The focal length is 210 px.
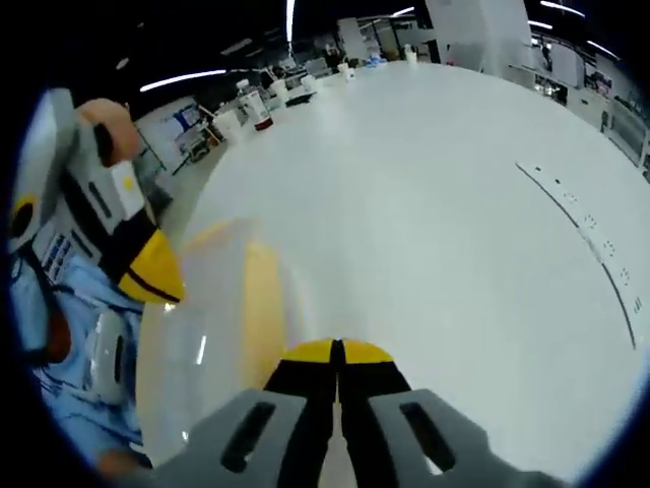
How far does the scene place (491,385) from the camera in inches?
3.51

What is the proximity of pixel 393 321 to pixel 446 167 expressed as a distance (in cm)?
19.3

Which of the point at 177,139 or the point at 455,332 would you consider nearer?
the point at 455,332

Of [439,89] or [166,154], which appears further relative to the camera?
[166,154]

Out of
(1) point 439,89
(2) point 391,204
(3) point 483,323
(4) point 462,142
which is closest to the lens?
(3) point 483,323

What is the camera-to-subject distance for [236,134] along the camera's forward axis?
1.982ft

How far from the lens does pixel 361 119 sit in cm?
38.9

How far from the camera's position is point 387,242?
0.185 meters

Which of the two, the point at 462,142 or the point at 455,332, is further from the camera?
the point at 462,142

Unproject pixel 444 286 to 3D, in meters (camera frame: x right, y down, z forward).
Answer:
(0.079, 0.030, 0.144)

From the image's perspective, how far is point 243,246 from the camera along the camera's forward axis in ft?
0.804

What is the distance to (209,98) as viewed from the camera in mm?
3440

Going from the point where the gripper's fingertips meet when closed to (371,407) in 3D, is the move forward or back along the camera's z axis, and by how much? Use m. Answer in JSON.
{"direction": "back", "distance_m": 0.078}

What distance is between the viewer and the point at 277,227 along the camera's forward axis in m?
0.246

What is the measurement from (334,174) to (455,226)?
0.567ft

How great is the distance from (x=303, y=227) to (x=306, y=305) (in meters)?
0.092

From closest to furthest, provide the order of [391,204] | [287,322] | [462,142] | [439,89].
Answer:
[287,322], [391,204], [462,142], [439,89]

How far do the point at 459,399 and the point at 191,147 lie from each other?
19.629 feet

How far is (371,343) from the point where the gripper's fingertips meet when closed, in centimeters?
1.9

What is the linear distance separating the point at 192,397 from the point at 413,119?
521 mm

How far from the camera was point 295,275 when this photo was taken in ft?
0.638

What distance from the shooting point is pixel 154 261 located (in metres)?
0.090

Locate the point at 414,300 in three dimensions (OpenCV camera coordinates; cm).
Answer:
(5.6, 3.9, 14.6)

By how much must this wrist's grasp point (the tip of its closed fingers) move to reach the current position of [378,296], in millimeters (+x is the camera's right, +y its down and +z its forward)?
(19, -18, 30)

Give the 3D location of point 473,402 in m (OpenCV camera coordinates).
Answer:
(0.086, 0.099, 0.087)

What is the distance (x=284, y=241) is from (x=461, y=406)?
8.64 inches

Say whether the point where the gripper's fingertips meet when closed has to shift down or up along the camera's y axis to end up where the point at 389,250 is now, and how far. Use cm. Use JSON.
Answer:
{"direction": "up", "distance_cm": 5.2}
